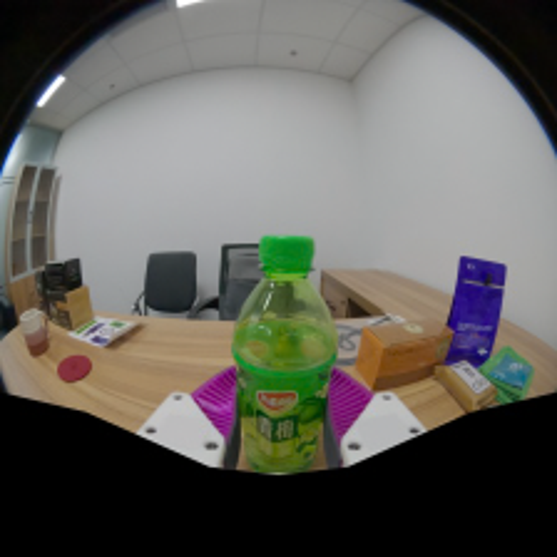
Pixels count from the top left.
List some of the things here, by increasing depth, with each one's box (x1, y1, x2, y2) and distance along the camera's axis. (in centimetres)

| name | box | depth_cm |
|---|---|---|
| brown cardboard box | [356, 318, 453, 390] | 23.4 |
| black office chair | [189, 244, 264, 321] | 105.2 |
| black office chair | [132, 251, 196, 316] | 125.0 |

